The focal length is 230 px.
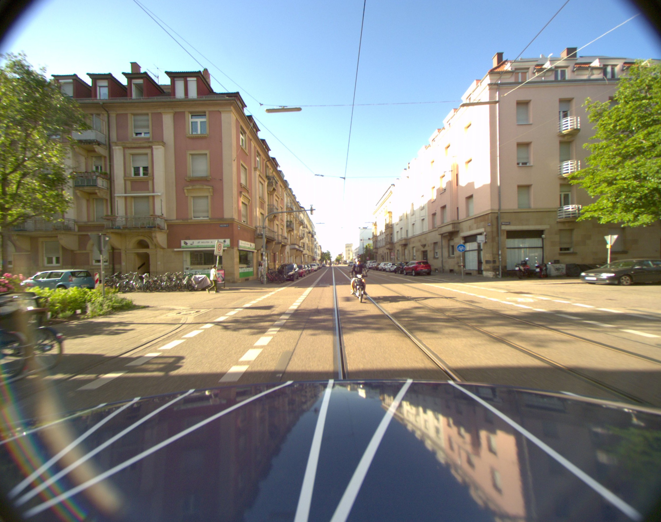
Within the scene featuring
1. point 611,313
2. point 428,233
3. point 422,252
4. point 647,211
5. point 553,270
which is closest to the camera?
point 611,313

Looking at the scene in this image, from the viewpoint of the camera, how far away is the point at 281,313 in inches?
305

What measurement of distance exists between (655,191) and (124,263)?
34669mm

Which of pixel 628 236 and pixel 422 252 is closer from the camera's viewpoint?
pixel 628 236

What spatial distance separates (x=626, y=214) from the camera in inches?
534

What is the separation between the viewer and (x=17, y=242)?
17176 mm

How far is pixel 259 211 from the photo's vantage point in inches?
937

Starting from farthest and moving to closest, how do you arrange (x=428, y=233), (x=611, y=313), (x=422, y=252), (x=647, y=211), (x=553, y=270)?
(x=422, y=252) → (x=428, y=233) → (x=553, y=270) → (x=647, y=211) → (x=611, y=313)

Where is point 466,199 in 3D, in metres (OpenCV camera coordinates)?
(12.21, -5.83, 21.07)

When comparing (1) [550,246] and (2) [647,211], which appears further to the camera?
(1) [550,246]

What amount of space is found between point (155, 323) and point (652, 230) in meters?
32.1

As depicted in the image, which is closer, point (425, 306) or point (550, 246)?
point (425, 306)

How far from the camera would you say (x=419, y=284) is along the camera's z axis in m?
15.2

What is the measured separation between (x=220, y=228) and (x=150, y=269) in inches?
244

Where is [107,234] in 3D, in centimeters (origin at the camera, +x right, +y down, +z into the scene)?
(-1648, -211, 1703)

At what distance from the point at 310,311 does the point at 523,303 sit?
756cm

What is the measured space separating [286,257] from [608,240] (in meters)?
34.0

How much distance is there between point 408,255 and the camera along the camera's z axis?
37746mm

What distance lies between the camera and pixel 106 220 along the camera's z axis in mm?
17356

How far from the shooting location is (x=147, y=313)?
8.68m

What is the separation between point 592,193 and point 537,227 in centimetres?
353

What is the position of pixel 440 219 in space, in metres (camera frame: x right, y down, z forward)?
(11.69, -4.79, 25.02)

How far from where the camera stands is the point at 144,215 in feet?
59.2
